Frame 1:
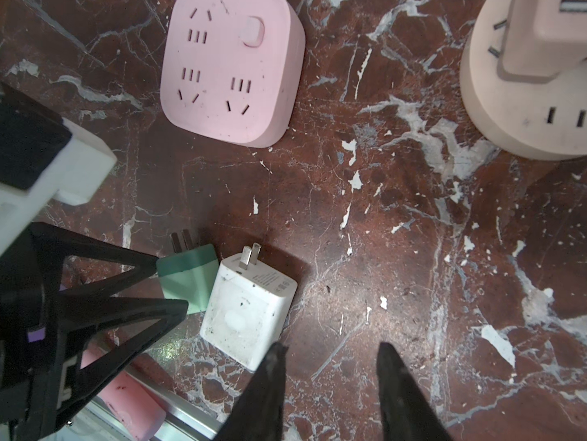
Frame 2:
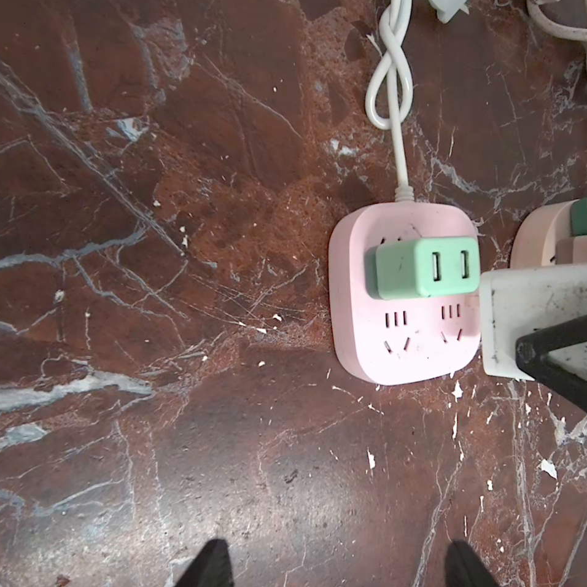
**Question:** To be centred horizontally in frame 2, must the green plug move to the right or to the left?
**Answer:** Left.

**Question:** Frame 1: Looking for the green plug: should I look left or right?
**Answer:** Left.

